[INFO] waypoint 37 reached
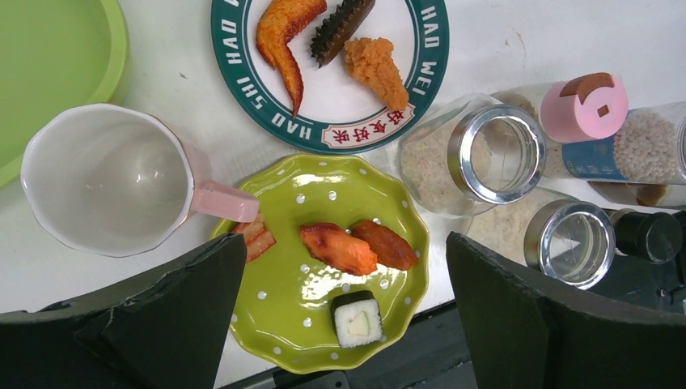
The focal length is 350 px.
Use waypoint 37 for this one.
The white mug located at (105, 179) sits 197 mm from the gripper's fingertips.
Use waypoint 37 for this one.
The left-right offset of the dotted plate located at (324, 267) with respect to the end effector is 20 mm to the left.
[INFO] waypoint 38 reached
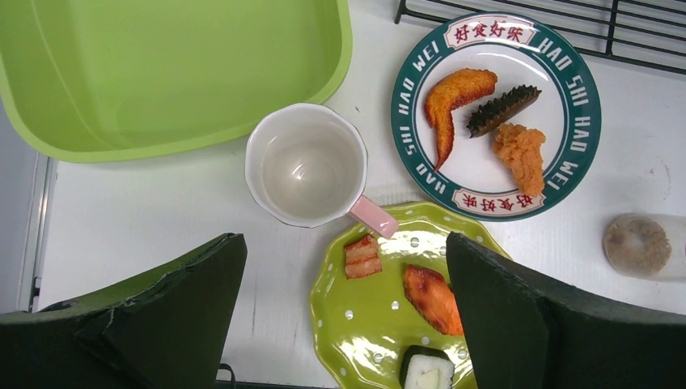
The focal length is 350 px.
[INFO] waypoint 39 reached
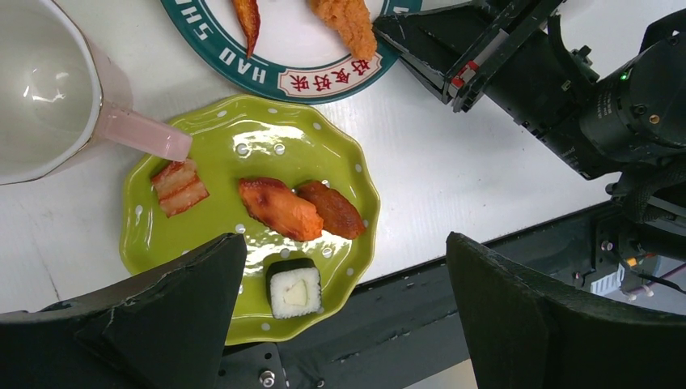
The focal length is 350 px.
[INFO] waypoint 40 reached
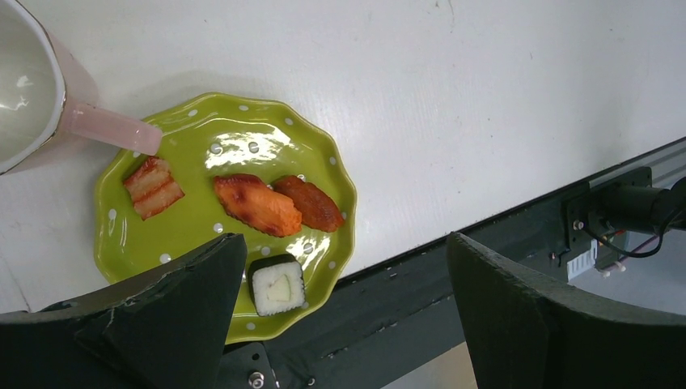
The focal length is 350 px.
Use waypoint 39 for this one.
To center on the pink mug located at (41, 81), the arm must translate left.
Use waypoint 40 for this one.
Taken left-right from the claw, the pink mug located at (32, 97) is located 197 mm to the left.
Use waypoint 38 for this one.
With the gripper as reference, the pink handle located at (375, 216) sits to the right.
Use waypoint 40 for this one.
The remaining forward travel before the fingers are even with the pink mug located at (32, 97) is 105 mm.
